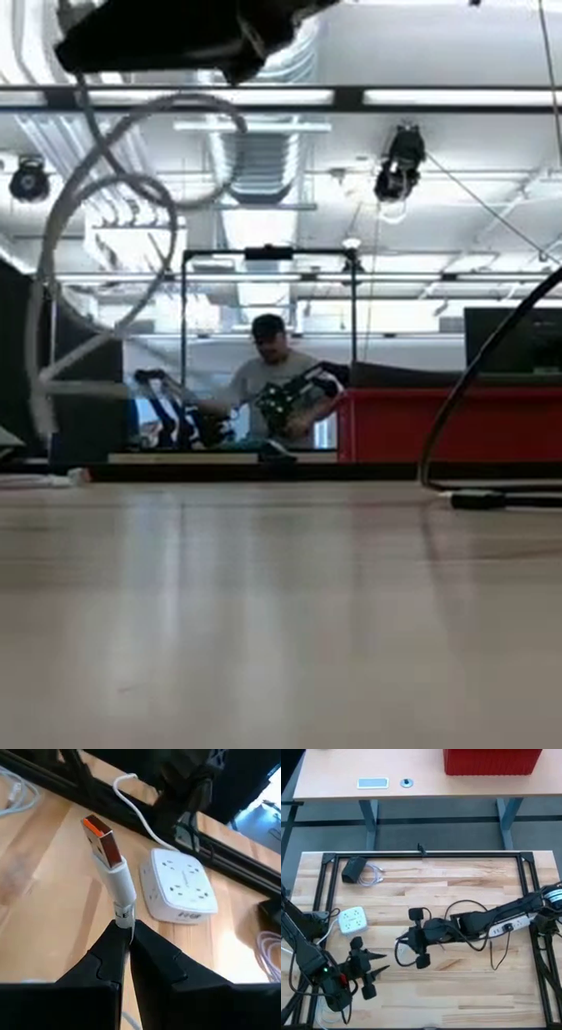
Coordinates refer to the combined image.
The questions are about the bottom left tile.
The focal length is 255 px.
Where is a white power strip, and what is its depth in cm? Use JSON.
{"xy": [180, 888], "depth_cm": 35.8}
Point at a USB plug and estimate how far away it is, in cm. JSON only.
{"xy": [110, 859], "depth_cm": 8.6}
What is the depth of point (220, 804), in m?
1.215
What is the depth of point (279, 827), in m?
3.119
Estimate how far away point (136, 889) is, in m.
0.383
